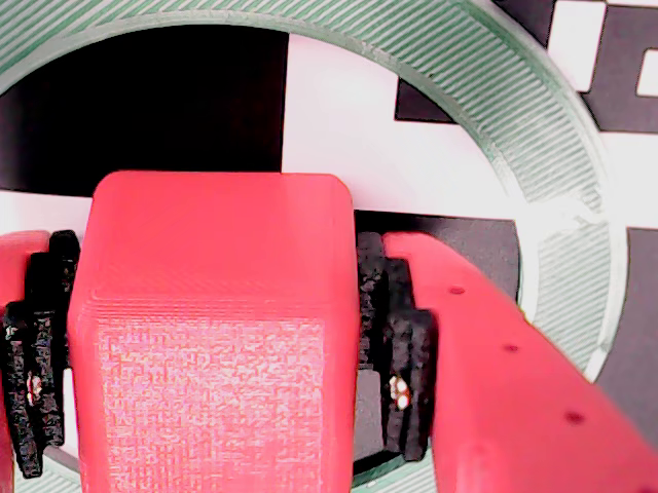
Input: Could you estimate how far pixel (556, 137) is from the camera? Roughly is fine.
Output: 5 cm
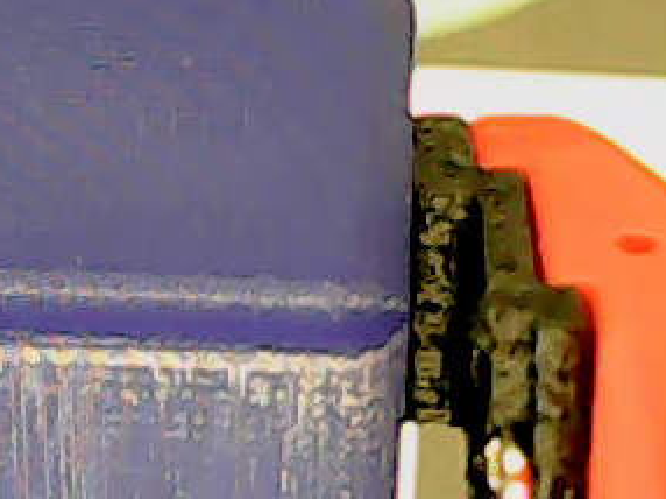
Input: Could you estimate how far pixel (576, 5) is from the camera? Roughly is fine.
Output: 10 cm
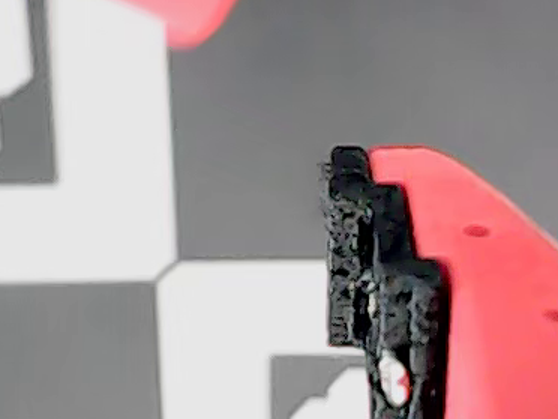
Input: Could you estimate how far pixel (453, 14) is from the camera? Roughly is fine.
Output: 11 cm
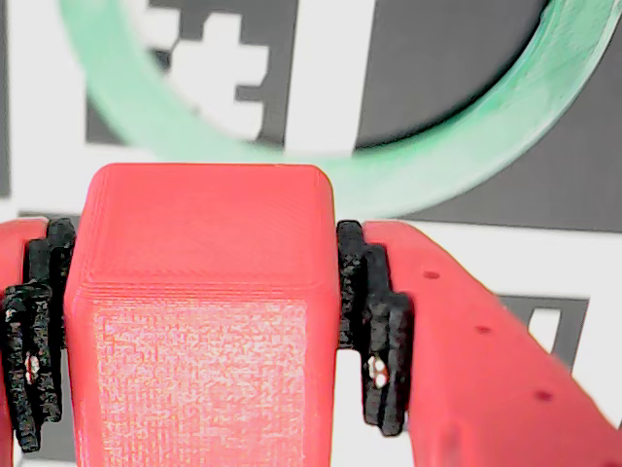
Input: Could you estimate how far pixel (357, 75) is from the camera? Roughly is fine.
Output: 9 cm
